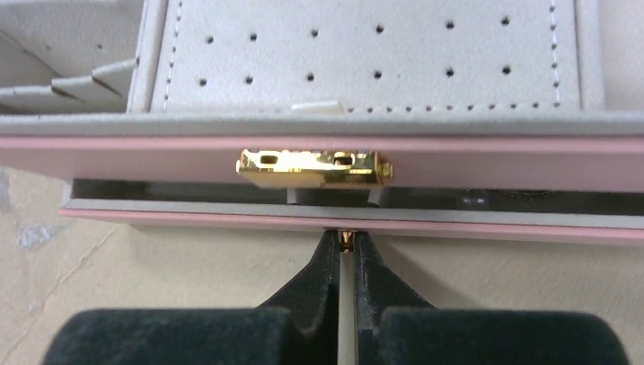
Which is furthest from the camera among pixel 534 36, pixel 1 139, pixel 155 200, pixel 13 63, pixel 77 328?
pixel 155 200

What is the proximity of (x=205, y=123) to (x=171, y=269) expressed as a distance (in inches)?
4.32

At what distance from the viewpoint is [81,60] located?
13.3 cm

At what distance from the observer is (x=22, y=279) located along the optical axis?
195mm

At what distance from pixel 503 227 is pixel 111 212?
13.4 centimetres

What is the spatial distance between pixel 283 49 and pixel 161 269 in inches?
4.89

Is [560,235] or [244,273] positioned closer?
[560,235]

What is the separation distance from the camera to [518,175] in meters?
0.09

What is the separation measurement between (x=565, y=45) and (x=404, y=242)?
9.3 cm

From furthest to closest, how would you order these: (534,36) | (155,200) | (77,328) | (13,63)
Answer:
1. (155,200)
2. (13,63)
3. (534,36)
4. (77,328)

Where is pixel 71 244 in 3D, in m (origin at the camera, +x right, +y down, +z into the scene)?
(-0.119, 0.030, 0.192)

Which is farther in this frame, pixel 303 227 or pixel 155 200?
pixel 155 200

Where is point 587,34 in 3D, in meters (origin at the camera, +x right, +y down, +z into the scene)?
(0.057, -0.032, 0.080)

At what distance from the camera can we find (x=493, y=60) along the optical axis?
8.3cm

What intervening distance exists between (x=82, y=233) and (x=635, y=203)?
225mm

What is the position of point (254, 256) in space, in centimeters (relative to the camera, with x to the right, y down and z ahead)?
(-2.8, 3.2, 16.8)

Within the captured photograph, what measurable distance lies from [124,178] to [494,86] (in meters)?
0.12

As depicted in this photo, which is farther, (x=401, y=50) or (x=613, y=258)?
(x=613, y=258)

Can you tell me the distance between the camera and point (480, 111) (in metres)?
0.08

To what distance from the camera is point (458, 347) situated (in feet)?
0.10

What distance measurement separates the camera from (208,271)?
172 millimetres

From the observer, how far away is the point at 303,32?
0.10 m

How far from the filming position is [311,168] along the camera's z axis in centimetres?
8.6
